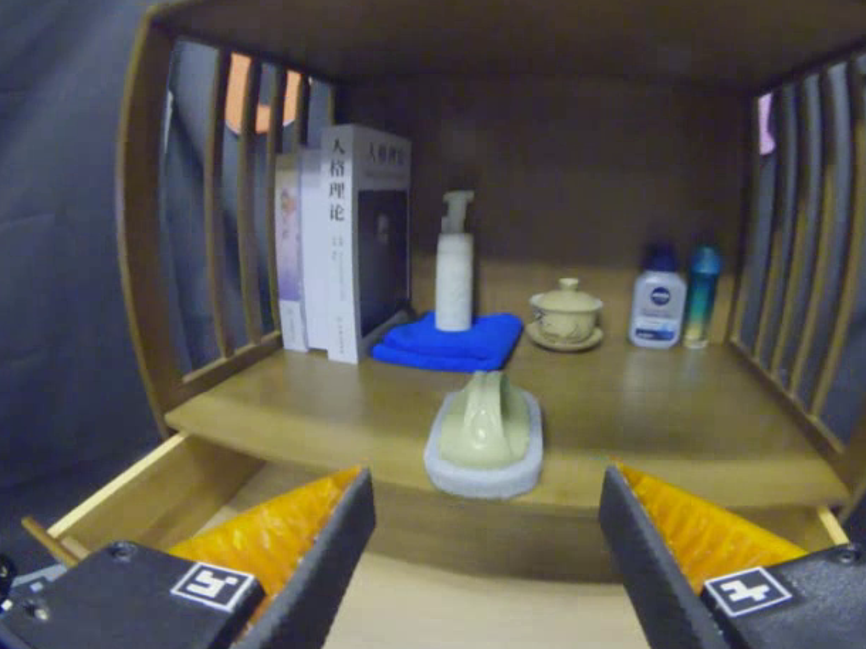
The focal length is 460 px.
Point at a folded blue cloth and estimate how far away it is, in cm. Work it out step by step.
Location: (449, 344)
Edges: (372, 345), (517, 342)
Apparent span = sqrt((517 - 372)**2 + (345 - 342)**2) = 145 px
Actual span ~ 15.7 cm
Depth = focal length * actual span / apparent span = 460 * 15.7 / 145 = 49.8 cm
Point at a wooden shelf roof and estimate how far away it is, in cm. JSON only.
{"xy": [545, 0], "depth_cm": 28.0}
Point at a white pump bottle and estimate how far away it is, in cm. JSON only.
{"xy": [455, 266], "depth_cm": 53.5}
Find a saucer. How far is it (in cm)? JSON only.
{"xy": [584, 345], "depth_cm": 50.6}
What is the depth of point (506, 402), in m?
0.29
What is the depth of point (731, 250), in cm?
52.0
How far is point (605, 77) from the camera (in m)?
0.48
